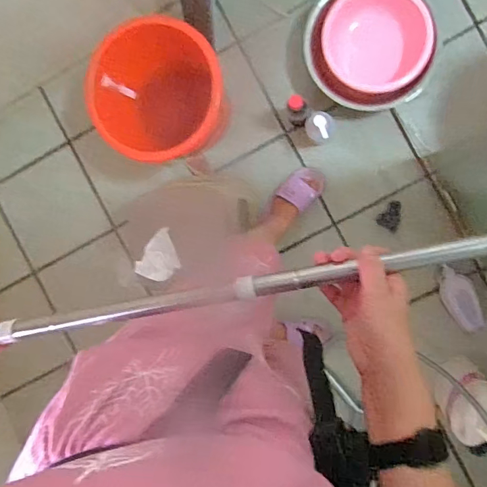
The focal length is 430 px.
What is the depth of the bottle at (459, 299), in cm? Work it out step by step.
Edges: (446, 265), (473, 332)
Physical span ≈ 19.5 cm
Span in pixels = √((473 - 446)² + (332 - 265)²) = 72 px
Depth = focal length × physical span / span in pixels = 430 × 19.5 / 72 = 116.5 cm
